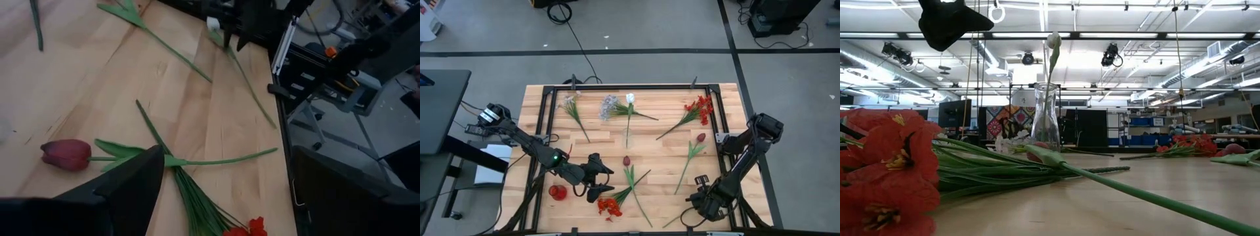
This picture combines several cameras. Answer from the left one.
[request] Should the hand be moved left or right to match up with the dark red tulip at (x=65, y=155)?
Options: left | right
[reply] left
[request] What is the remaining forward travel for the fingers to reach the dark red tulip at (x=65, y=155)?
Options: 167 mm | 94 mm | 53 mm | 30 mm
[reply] 94 mm
